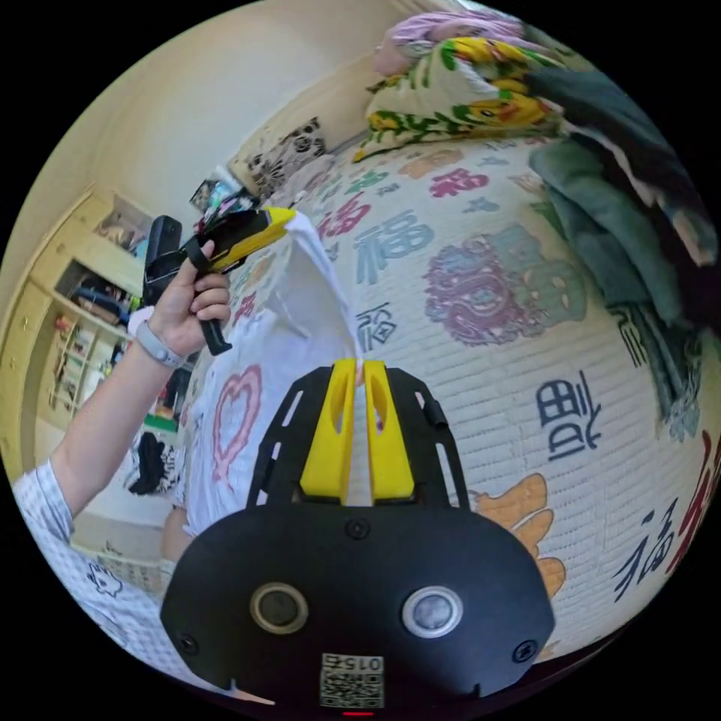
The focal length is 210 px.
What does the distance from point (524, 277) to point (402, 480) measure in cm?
29.1

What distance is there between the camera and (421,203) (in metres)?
0.38

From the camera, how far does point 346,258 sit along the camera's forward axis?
1.412 feet

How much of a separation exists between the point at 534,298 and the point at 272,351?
0.49m

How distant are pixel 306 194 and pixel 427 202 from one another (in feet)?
3.43

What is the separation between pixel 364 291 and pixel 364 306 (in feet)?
0.11

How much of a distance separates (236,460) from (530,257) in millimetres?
654

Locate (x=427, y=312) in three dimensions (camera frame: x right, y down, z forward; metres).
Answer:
(0.094, -0.073, 0.271)

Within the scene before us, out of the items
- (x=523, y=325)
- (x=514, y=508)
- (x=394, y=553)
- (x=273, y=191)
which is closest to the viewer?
(x=394, y=553)

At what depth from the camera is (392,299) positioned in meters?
0.31

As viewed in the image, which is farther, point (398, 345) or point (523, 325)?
point (398, 345)

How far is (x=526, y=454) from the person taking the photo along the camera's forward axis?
0.502 feet

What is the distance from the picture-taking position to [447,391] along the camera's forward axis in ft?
0.72

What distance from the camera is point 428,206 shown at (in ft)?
1.18

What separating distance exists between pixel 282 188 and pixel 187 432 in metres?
1.72

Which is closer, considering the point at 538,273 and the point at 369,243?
the point at 538,273

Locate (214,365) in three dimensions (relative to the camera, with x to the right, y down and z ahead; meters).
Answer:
(-0.562, -0.004, 0.719)

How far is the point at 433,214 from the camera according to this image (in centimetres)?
34.2

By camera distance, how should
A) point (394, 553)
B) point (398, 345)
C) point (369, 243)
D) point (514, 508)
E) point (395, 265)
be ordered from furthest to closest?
point (369, 243)
point (395, 265)
point (398, 345)
point (514, 508)
point (394, 553)

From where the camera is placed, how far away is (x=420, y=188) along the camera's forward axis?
40.4 centimetres

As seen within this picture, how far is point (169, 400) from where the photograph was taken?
7.281 ft

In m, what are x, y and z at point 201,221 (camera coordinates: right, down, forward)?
(-1.637, -1.516, 1.537)

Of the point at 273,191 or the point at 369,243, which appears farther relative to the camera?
the point at 273,191
